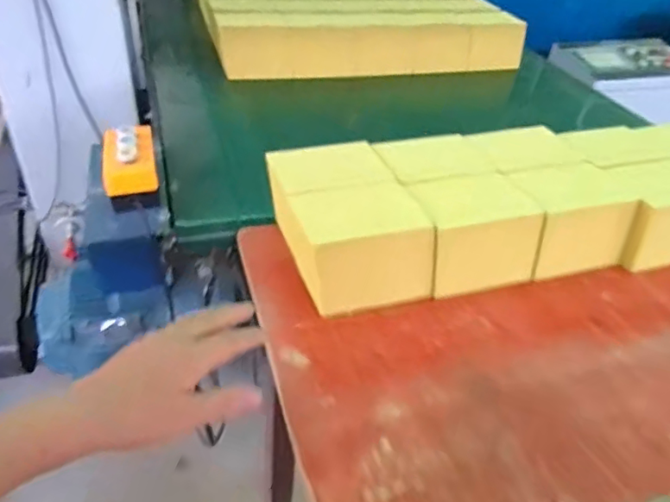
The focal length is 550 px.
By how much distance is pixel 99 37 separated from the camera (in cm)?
123.9

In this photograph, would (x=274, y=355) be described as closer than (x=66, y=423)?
No

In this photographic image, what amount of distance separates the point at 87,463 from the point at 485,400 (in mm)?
1110

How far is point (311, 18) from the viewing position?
1.41m

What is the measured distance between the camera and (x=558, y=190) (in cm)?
77.1

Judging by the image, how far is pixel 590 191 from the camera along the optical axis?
30.42 inches

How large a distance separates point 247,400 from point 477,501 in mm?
271

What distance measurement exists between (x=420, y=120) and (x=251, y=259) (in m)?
0.89

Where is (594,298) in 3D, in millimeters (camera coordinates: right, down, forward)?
(364, 67, 778)

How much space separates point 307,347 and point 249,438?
85.7 centimetres

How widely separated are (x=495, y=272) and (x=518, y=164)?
176 millimetres

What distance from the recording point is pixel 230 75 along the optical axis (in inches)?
51.83

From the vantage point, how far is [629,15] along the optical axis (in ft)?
7.32

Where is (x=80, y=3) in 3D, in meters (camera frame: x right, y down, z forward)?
(-0.550, -0.535, 1.198)

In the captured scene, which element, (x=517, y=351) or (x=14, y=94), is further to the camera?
(x=14, y=94)

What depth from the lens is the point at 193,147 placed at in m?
1.01

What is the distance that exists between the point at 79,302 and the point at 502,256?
1.06 meters

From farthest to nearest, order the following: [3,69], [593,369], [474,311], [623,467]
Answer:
[3,69] → [474,311] → [593,369] → [623,467]

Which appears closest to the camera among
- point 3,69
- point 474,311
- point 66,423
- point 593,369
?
point 66,423

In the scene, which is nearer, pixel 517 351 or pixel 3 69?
pixel 517 351

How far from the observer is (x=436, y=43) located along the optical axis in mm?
1408

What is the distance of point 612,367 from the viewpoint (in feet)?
2.23

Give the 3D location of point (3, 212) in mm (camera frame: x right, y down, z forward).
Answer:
(-878, -102, 1465)
